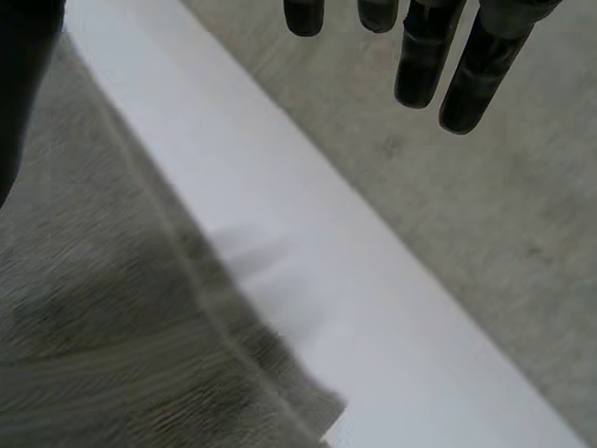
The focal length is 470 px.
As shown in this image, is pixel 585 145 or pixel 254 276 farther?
pixel 585 145

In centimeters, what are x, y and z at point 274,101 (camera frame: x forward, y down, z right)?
(64.4, -16.8, -3.4)

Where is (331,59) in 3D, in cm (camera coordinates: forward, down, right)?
(60.6, -21.0, 4.1)

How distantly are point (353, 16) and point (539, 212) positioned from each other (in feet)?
1.05

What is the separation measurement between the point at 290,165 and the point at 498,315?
0.31 m

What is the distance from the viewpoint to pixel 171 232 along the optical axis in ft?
0.97

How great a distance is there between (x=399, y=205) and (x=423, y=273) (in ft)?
0.29

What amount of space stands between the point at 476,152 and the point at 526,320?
206 millimetres

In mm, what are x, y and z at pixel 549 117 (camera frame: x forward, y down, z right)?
(516, -114, 269)

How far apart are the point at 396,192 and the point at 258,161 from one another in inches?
8.34

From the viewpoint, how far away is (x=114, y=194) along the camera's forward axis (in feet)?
0.92

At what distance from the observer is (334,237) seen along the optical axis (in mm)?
466

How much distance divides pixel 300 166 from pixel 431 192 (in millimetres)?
168

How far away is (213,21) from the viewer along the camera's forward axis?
667 mm

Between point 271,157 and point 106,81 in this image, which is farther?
point 271,157

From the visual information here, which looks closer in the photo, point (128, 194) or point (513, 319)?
point (128, 194)

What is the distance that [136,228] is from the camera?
277 mm

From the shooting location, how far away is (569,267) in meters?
0.53

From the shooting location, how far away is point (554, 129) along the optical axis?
1.692ft

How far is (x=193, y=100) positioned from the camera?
0.45m

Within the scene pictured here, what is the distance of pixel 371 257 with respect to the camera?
49.7cm
